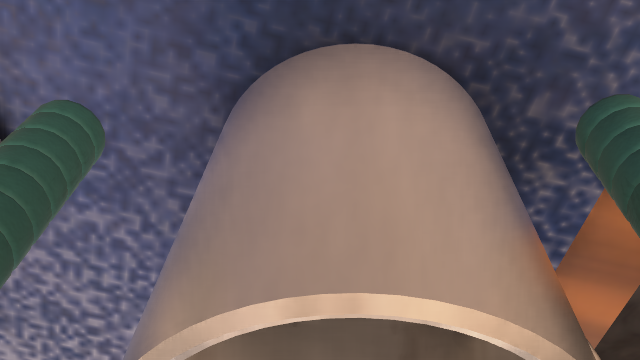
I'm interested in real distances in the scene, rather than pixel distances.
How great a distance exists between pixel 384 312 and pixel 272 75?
88 mm

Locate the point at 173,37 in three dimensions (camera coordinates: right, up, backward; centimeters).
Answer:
(-3.7, 3.6, -15.5)

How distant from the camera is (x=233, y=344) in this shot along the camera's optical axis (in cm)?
14.4

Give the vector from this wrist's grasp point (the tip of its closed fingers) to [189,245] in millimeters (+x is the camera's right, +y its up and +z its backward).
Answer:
(-25, 4, 31)

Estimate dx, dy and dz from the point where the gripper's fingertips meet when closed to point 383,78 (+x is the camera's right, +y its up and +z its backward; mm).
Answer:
(10, 36, -1)

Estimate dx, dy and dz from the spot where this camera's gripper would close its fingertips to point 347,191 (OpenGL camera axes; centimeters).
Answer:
(0.0, 1.3, 3.8)

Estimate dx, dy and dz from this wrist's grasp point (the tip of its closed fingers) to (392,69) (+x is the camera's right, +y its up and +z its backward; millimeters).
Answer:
(12, 39, -7)

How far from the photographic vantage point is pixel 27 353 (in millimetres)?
222

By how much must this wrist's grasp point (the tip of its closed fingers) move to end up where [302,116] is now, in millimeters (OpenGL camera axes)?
(-7, 27, 12)

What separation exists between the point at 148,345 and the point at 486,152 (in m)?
0.075

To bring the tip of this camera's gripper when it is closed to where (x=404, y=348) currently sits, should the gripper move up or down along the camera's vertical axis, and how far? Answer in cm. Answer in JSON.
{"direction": "down", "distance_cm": 3.0}

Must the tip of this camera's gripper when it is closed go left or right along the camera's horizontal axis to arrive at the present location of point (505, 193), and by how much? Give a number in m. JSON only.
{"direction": "right", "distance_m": 0.030}

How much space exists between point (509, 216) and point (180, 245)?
2.18 inches

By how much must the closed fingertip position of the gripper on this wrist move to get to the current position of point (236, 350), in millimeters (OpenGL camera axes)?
(-24, -26, -15)

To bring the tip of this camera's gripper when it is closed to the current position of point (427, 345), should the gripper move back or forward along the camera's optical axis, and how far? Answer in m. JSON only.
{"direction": "forward", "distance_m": 0.025}

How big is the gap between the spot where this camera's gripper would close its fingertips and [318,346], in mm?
44

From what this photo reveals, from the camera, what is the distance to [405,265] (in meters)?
0.077

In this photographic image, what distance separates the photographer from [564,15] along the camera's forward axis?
0.148m

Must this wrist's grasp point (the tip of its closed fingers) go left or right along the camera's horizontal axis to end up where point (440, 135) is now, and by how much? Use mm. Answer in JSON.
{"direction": "right", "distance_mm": 19}

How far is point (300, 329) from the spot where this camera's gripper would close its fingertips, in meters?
0.044
